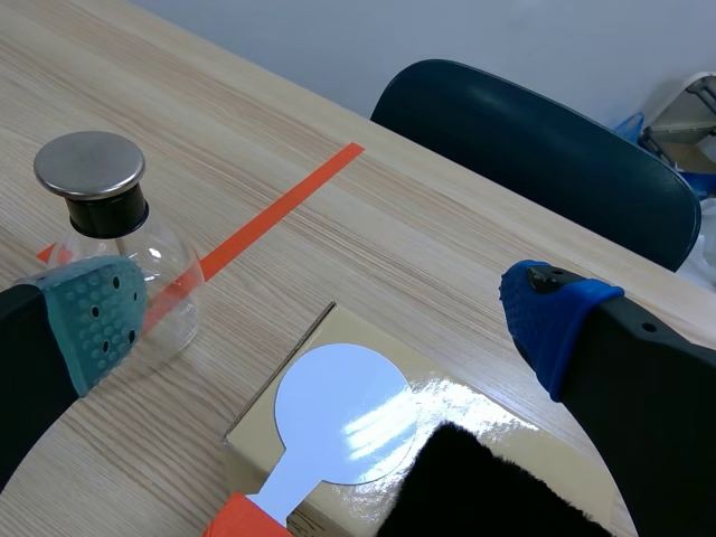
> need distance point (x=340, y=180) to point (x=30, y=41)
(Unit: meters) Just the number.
0.455
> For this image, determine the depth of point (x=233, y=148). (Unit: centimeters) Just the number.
49.4
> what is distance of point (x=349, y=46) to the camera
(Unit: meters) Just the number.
1.032
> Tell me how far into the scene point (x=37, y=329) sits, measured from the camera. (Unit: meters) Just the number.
0.078
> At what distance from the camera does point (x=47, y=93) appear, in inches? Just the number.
19.5
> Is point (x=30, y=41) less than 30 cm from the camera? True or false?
False
